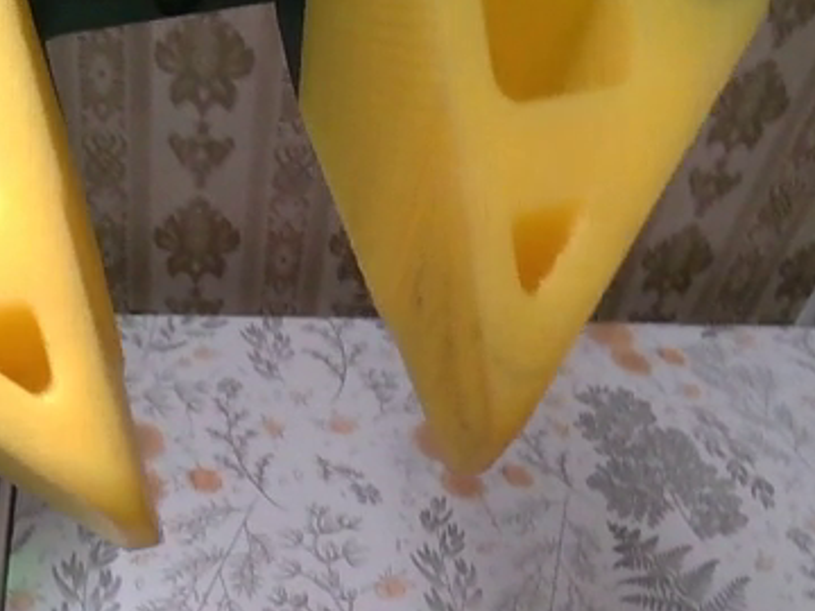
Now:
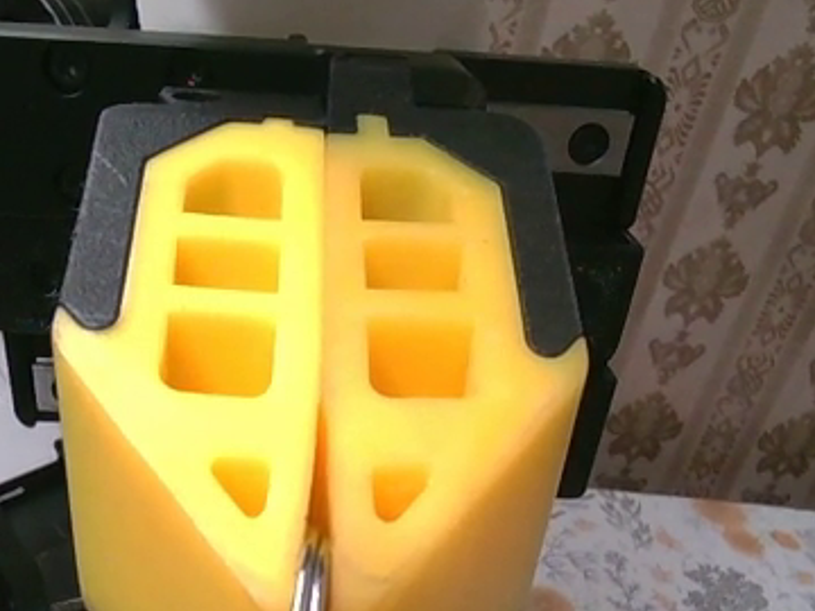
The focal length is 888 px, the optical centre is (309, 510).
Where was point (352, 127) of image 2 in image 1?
moved
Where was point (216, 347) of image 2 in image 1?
moved
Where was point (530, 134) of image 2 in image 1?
moved
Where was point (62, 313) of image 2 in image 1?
moved
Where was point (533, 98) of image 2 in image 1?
moved
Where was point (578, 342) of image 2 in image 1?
moved
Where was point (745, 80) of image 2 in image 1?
out of view
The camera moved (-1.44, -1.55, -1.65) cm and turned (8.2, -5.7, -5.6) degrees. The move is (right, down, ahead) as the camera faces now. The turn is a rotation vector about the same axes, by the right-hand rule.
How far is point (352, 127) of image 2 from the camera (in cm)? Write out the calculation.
Same point in image 1: it moved, so can't triangulate
Depth by eye ≈ 10.3 cm
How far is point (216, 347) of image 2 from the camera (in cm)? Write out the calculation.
Same point in image 1: it moved, so can't triangulate
Depth by eye ≈ 8.5 cm
